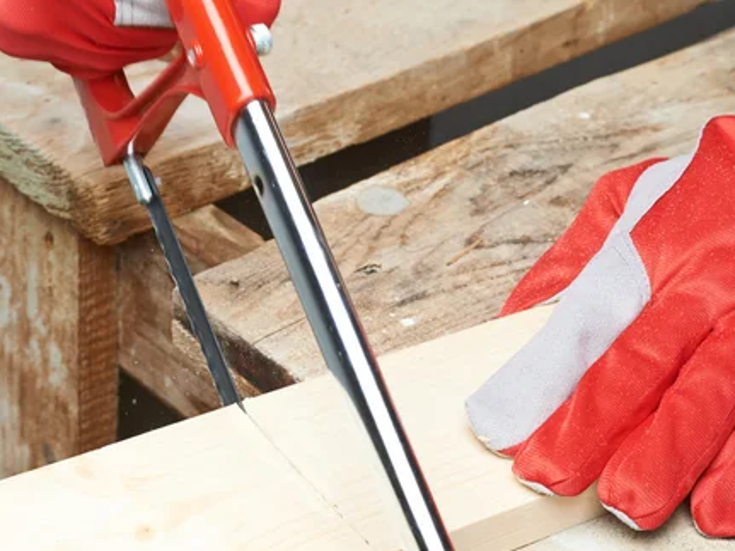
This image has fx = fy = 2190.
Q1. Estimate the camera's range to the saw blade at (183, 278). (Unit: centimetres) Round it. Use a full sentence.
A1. The camera sees the saw blade at (183, 278) at a depth of 94cm.

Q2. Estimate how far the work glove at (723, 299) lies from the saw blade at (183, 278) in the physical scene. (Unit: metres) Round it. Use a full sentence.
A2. The actual distance between the saw blade at (183, 278) and the work glove at (723, 299) is close to 0.24m.

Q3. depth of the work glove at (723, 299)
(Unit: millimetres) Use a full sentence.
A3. The depth of the work glove at (723, 299) is 865mm.

